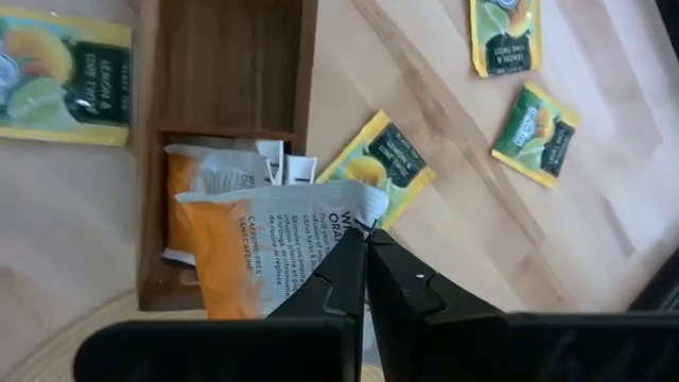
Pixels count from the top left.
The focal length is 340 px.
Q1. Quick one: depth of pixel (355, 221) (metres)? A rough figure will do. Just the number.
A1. 0.11

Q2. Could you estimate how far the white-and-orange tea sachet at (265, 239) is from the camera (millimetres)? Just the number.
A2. 114

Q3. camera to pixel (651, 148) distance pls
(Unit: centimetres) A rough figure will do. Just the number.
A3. 33

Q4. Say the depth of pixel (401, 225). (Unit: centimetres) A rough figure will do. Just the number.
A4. 26

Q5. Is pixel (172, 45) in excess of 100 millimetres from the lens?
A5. Yes.

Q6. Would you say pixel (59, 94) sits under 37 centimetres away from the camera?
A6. Yes.

